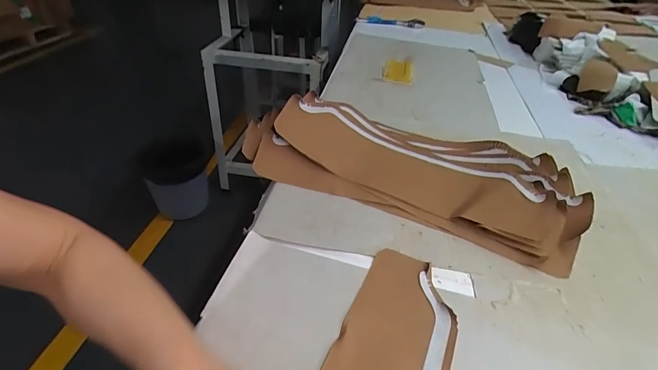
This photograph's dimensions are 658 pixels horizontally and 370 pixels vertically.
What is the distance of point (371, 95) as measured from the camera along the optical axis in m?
0.86

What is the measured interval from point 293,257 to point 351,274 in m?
0.07

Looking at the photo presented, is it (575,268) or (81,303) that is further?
(575,268)

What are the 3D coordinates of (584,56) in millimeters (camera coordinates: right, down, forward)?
(715, -360, 1017)

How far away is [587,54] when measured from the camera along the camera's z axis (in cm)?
101.2

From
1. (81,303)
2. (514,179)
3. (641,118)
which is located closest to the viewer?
(81,303)

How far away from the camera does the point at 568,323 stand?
0.39 m

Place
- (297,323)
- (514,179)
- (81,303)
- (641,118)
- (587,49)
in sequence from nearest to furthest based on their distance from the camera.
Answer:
(81,303), (297,323), (514,179), (641,118), (587,49)

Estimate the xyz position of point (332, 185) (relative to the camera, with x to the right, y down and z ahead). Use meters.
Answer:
(0.005, 0.001, 0.538)

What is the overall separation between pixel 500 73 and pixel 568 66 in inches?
7.69

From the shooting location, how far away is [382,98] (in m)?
0.87

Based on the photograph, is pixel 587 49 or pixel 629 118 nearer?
pixel 629 118

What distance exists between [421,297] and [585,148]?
55.5cm

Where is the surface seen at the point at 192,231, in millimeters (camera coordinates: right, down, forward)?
(-591, 203, 1578)

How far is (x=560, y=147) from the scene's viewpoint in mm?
705

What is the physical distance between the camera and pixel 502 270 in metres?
0.44

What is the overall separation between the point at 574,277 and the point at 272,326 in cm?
36.7

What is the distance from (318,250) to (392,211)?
129 mm

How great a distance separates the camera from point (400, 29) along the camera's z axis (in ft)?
4.57

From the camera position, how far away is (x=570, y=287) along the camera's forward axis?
432 millimetres

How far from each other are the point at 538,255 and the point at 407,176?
199 mm

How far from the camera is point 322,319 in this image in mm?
364

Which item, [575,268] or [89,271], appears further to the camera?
[575,268]
